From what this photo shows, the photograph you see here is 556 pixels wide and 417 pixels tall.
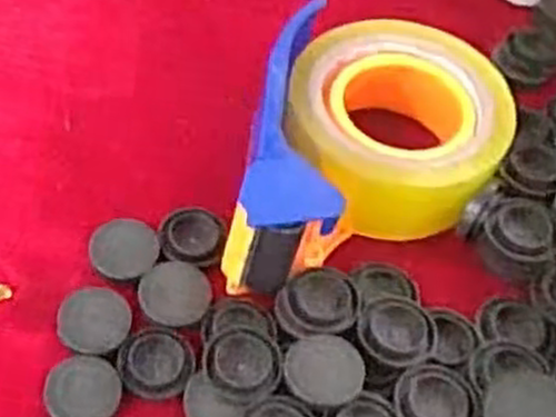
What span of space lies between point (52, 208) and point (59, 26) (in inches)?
5.30

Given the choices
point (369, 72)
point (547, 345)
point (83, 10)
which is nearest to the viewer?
point (547, 345)

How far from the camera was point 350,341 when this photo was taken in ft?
1.258

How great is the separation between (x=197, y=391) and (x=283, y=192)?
92mm

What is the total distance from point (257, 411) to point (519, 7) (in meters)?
0.307

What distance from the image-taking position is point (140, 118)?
1.567ft

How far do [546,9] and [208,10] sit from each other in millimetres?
194

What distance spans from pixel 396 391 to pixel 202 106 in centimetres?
19.9

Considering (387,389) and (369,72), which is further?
(369,72)

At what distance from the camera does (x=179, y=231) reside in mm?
417

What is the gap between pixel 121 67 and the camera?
49.7 centimetres

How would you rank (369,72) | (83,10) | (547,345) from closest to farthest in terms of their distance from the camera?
(547,345), (369,72), (83,10)

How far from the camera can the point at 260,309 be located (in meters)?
0.392

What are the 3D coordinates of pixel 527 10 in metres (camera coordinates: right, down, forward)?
(0.141, -0.114, 0.535)

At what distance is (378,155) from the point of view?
418 mm

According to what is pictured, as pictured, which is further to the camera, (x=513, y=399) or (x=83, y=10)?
(x=83, y=10)

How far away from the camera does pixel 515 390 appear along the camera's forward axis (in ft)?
1.246

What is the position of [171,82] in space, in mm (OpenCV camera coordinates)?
(-62, -72, 494)

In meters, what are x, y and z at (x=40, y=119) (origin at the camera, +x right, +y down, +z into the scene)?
(-0.131, -0.049, 0.463)

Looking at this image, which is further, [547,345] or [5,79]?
[5,79]

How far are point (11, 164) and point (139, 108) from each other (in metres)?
0.082

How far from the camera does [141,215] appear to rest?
1.451 ft

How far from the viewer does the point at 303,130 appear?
1.349ft
